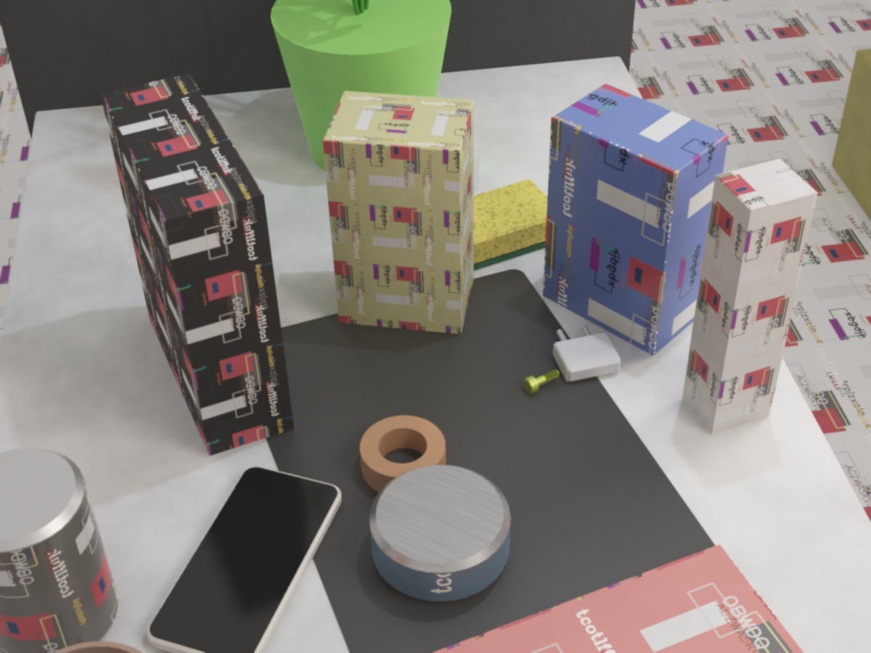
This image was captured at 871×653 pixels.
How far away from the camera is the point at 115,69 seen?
1.180 m

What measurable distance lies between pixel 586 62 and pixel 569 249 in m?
0.381

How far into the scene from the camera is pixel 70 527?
68.0 cm

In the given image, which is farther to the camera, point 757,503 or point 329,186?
point 329,186

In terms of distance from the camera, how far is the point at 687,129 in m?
0.857

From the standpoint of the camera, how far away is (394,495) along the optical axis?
2.556 ft

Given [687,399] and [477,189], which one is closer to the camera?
[687,399]

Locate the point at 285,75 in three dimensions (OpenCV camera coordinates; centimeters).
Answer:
(-14.2, -23.8, 121.1)

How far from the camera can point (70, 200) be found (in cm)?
108.5

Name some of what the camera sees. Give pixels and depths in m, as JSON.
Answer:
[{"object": "can", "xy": [440, 532], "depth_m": 0.756}]

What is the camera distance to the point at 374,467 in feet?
2.685

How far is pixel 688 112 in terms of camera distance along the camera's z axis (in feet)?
8.496

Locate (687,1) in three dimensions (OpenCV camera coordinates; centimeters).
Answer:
(58.2, -75.1, 295.6)

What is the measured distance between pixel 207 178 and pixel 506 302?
0.962 ft

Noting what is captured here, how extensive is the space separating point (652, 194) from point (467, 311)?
0.186 metres

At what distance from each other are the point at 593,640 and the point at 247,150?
0.591 metres

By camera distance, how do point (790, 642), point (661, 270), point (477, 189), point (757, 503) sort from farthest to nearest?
point (477, 189) > point (661, 270) > point (757, 503) > point (790, 642)

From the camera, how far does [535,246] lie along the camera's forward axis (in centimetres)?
101.5
